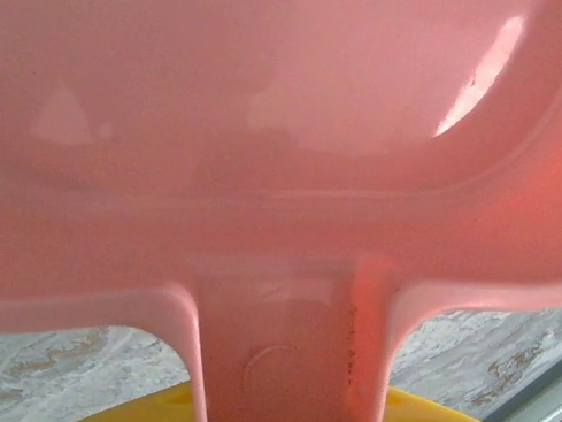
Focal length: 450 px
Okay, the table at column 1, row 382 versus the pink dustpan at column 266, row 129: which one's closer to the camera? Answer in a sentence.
The pink dustpan is in front.
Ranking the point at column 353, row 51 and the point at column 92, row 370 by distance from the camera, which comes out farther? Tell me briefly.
The point at column 92, row 370.
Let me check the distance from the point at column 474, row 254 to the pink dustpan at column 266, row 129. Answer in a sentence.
It's about 4.2 centimetres.
